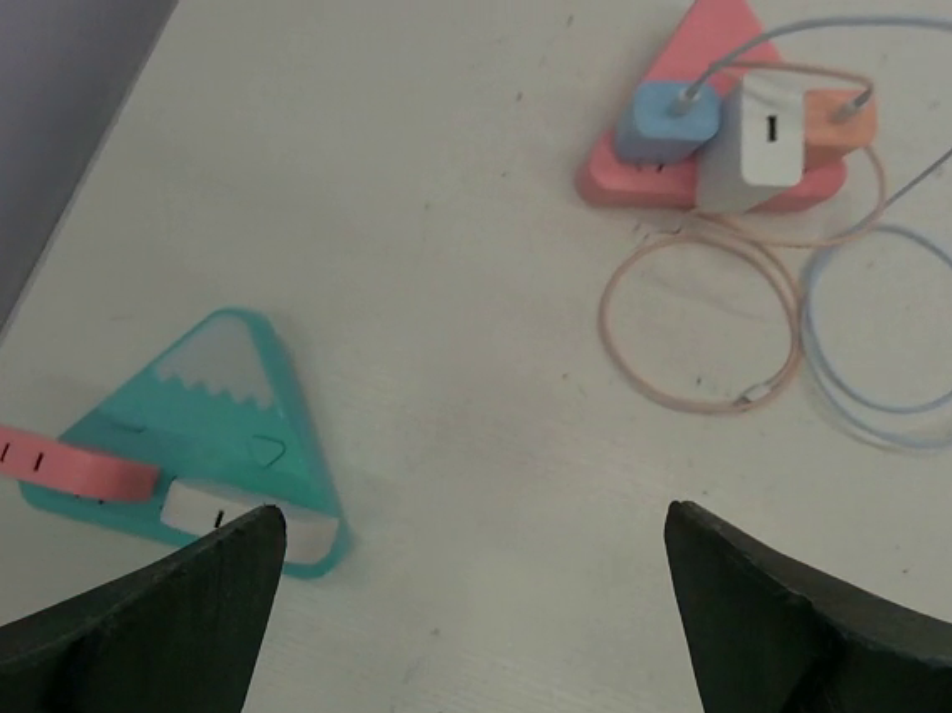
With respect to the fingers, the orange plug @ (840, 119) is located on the right.
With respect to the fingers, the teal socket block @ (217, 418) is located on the left.
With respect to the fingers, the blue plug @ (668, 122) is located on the right.
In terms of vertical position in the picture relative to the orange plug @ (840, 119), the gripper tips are further down.
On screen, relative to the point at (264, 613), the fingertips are higher.
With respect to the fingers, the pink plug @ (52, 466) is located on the left.
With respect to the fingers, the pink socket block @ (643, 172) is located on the right.
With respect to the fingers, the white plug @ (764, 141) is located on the right.
